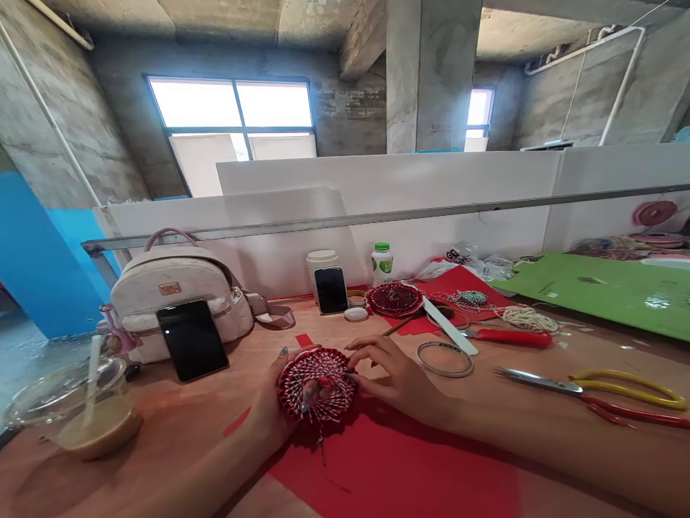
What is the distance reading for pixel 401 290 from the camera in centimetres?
57.6

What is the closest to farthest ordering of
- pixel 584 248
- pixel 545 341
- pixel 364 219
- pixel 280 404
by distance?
pixel 280 404, pixel 545 341, pixel 364 219, pixel 584 248

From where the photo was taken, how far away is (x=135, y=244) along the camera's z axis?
0.495 meters

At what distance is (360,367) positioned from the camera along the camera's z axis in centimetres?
39.1

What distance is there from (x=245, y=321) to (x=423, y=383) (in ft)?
1.251

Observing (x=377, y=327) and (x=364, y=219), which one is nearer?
(x=377, y=327)

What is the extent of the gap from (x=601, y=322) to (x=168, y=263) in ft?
2.858

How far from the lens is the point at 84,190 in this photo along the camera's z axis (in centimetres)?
166.8

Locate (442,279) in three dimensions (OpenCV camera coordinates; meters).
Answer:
(0.280, 0.078, 0.690)

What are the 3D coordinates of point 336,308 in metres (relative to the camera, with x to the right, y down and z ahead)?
(-0.023, 0.167, 0.579)

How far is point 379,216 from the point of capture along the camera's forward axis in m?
0.595

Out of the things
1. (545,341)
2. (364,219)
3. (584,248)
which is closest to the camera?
(545,341)

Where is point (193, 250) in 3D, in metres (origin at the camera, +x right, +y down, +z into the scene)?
(-0.322, -0.023, 0.456)

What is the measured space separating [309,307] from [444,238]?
1.750 ft

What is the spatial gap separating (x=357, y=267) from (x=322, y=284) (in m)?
0.177

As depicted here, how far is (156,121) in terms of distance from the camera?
2471mm

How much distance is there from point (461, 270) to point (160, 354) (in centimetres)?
74.6

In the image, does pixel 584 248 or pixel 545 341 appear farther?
pixel 584 248

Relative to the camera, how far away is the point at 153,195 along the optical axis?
3165 millimetres

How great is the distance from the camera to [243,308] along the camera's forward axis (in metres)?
0.492

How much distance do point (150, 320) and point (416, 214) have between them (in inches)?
26.23

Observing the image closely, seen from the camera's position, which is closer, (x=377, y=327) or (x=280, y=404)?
(x=280, y=404)

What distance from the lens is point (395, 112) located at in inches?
83.76
